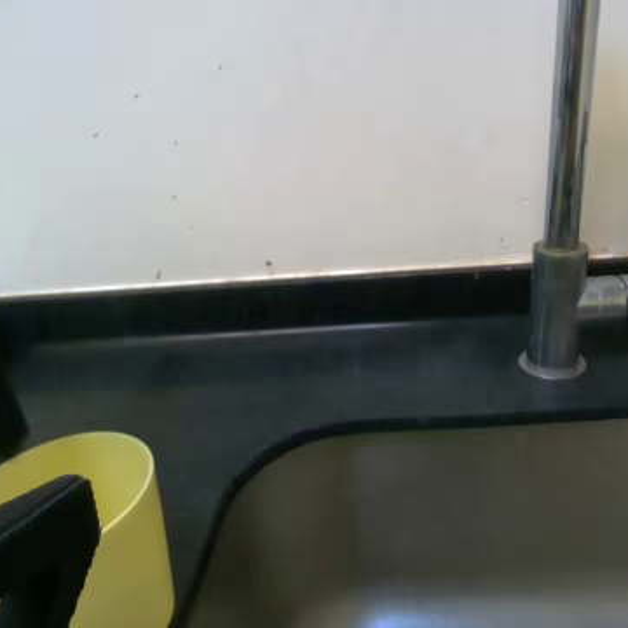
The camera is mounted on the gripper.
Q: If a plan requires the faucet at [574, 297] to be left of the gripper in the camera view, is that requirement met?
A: no
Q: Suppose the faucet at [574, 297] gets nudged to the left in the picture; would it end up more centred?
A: yes
